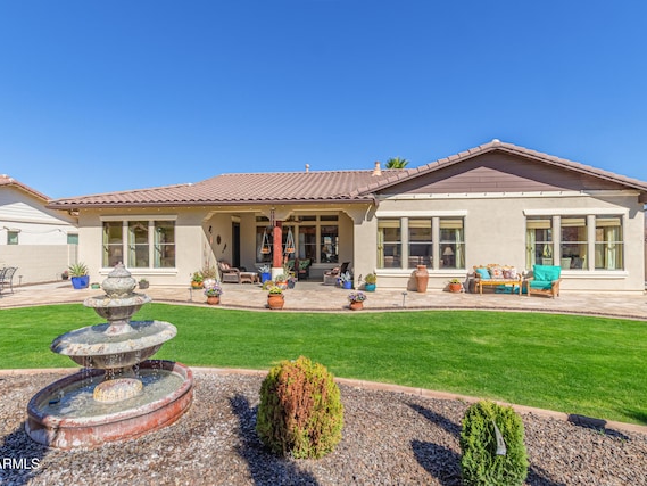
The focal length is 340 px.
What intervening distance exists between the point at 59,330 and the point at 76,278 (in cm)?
691

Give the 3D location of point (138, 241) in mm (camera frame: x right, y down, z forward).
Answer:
(-7528, -50, 13626)

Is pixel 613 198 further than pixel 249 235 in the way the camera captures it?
No

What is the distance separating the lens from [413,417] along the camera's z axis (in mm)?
3644

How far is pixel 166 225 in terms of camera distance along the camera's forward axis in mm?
13570

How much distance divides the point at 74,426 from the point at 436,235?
462 inches

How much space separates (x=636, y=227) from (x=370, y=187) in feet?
30.0

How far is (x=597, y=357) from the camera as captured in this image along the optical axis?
5.57m

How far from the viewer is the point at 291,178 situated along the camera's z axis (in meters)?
18.8

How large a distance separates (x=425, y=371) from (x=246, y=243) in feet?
44.9

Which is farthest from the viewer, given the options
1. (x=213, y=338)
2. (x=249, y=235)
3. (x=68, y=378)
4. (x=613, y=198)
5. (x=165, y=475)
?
(x=249, y=235)

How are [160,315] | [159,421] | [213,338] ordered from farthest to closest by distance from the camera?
1. [160,315]
2. [213,338]
3. [159,421]

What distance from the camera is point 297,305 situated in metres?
9.81

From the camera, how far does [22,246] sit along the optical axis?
1581 cm

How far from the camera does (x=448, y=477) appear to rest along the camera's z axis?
2.73m

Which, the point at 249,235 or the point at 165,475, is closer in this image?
the point at 165,475

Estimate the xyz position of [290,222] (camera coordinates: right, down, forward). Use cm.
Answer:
(-163, -102, 1666)

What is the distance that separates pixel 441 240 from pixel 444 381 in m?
8.78

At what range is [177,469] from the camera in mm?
2785

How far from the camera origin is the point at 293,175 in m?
19.5

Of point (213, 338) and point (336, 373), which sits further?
point (213, 338)

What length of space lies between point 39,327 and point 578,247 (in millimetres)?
16209

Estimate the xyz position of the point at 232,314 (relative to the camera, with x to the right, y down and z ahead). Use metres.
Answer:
(-2.38, 1.87, 8.79)
